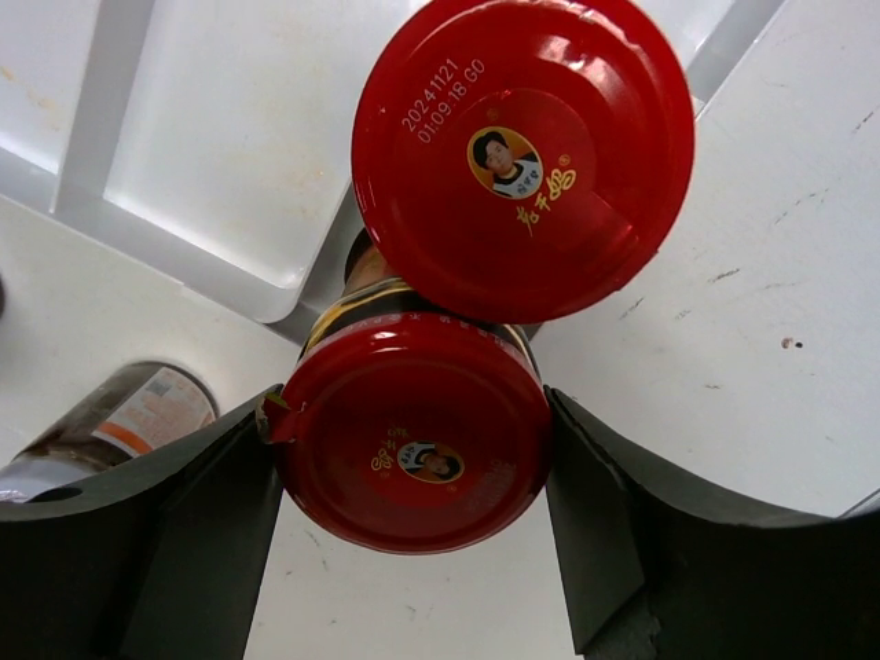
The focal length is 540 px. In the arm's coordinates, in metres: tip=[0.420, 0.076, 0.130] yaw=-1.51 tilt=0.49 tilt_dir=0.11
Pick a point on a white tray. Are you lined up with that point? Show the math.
White tray: pixel (179, 131)
Where the gripper would land: (417, 398)
Offset right in the image ≈ -0.108 m
Offset up in the image ≈ 0.066 m
Image right, in the arm's axes = (cos(yaw), sin(yaw)) = (cos(-1.51), sin(-1.51)) = (0.061, -0.998)
Image up, in the arm's axes = (-sin(yaw), cos(yaw)) = (0.998, 0.061)
Move = offset right · image right + offset up · image up = -0.108 · (0.061, -0.998) + 0.066 · (0.998, 0.061) = (0.059, 0.112) m
Goal = tip + move = (0.420, 0.076) + (0.059, 0.112) = (0.479, 0.188) m
Distance to move = √(0.059² + 0.112²) = 0.127 m
Lined up (within 0.02 m)? 0.127 ≥ 0.02, so no
